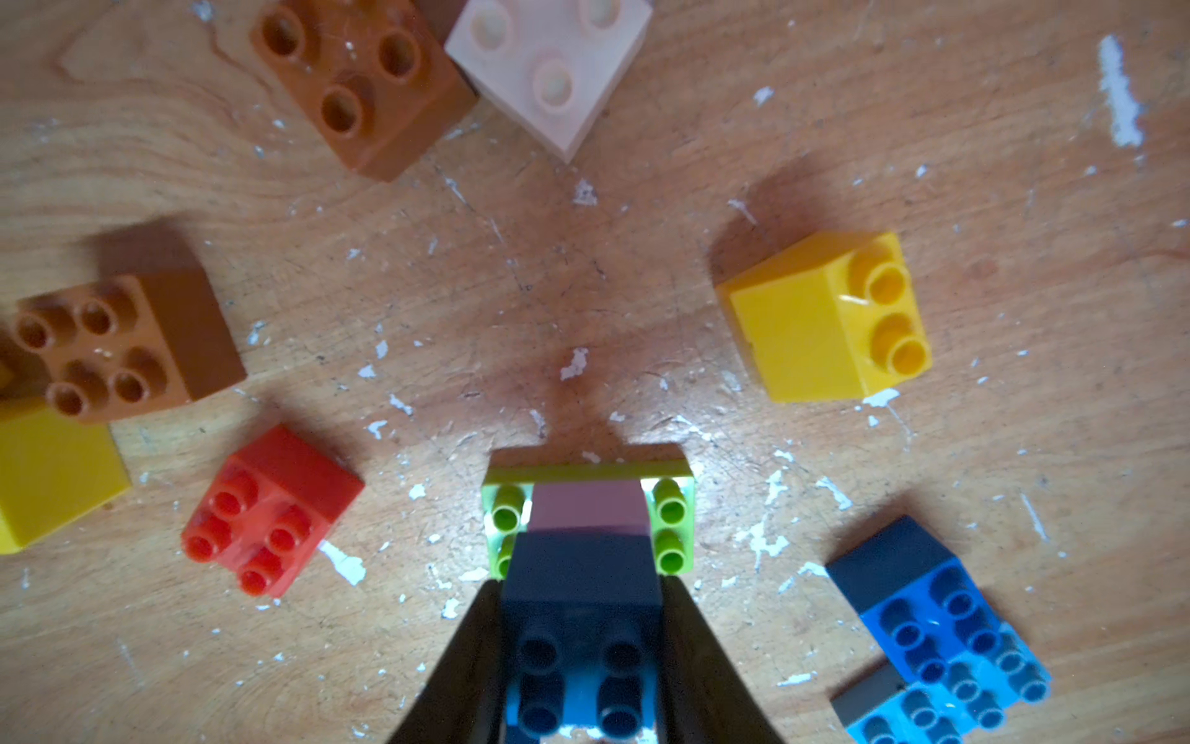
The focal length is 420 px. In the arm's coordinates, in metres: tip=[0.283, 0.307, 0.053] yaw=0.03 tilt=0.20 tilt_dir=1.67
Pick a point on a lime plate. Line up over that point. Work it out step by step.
Lime plate: at (673, 516)
Going straight down, the gripper lands at: (584, 600)
Gap right in the picture ≈ 0.025 m
Gap up in the picture ≈ 0.002 m
Picture right, in the arm's axes = (cos(yaw), sin(yaw)) = (cos(0.03), sin(0.03)) = (1.000, 0.030)
Picture up, in the arm's axes = (-sin(yaw), cos(yaw)) = (-0.030, 1.000)
Move = gap right × picture right + gap up × picture up = 0.025 × (1.000, 0.030) + 0.002 × (-0.030, 1.000) = (0.025, 0.003) m
Target = tip + move = (0.283, 0.307) + (0.025, 0.003) = (0.308, 0.310) m
Length of the move = √(0.025² + 0.003²) = 0.025 m
Already lined up (within 0.02 m)? 0.025 ≥ 0.02, so no
